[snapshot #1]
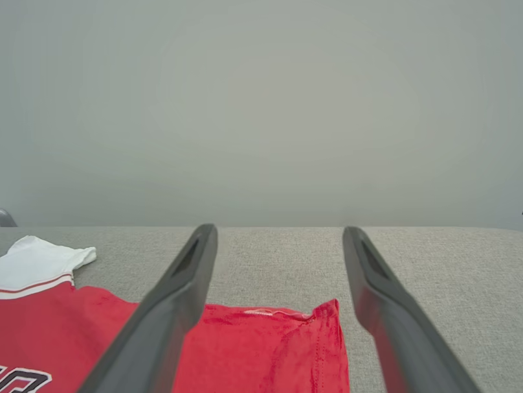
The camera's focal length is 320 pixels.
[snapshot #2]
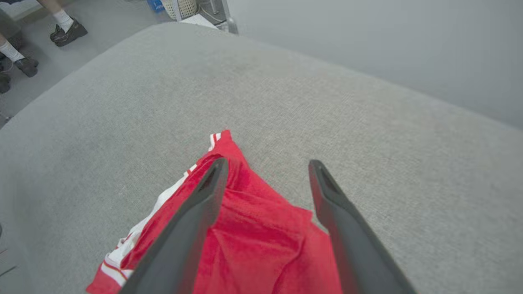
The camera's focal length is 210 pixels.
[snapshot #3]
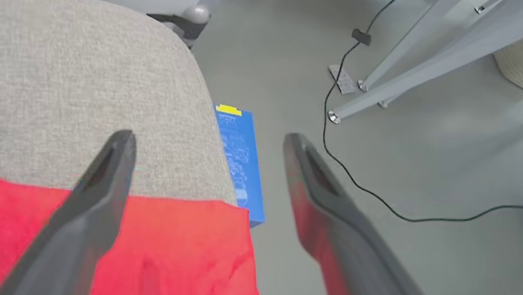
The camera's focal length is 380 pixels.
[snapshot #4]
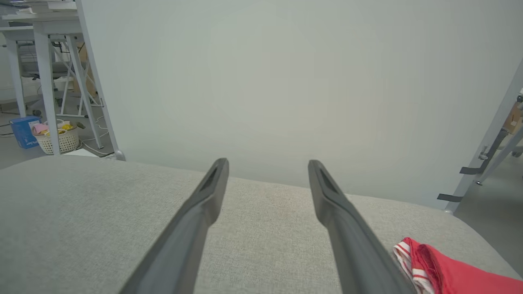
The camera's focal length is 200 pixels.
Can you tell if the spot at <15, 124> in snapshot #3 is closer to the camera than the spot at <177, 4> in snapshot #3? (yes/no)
yes

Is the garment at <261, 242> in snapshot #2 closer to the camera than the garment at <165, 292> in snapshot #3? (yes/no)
yes

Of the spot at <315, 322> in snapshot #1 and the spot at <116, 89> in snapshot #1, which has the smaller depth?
the spot at <315, 322> in snapshot #1

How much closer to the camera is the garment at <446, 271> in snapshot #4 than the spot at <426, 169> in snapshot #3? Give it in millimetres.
888 mm

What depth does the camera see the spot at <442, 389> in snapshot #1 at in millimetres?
about 57 mm

